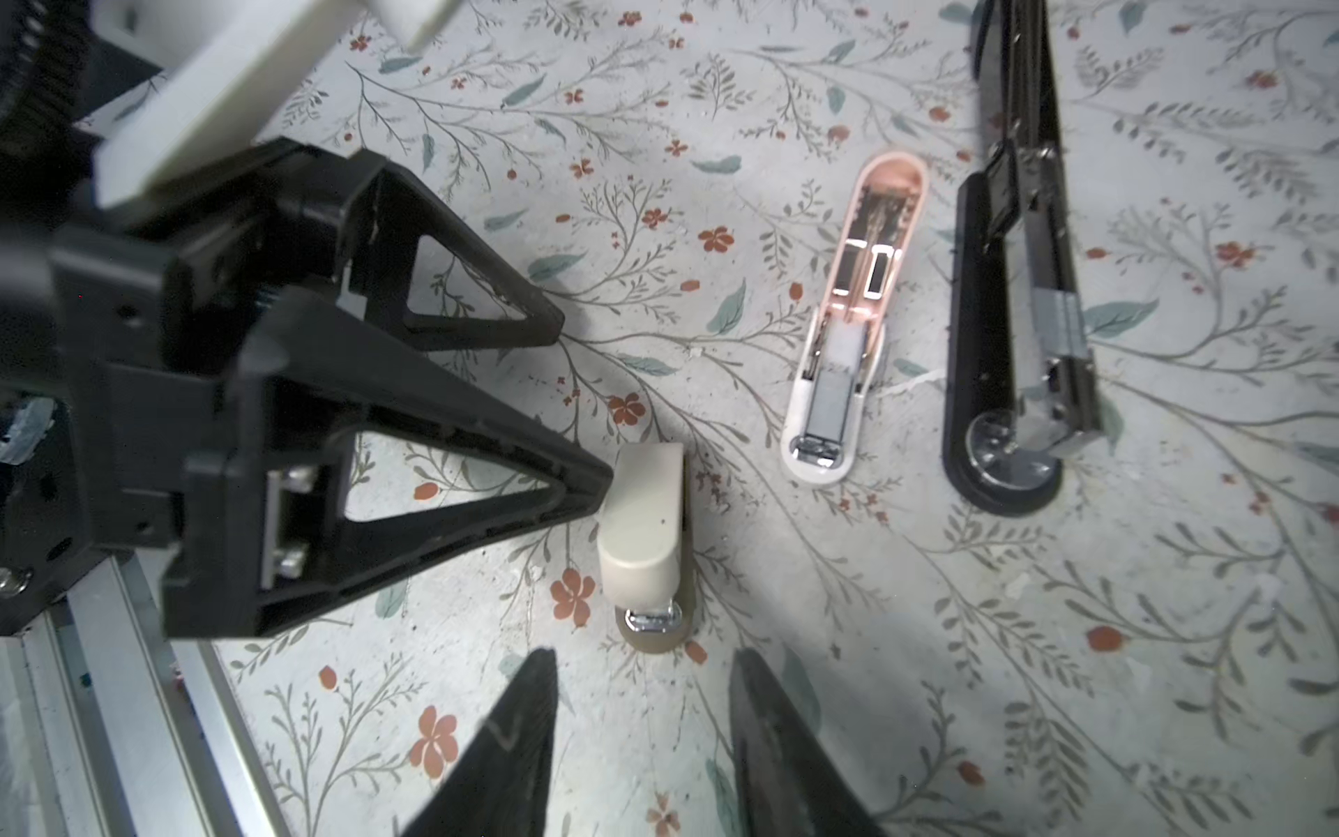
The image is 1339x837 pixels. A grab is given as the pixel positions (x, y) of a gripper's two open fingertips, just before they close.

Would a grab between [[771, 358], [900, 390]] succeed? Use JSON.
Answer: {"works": true}

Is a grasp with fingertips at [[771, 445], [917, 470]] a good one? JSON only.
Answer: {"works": false, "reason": "off_balance"}

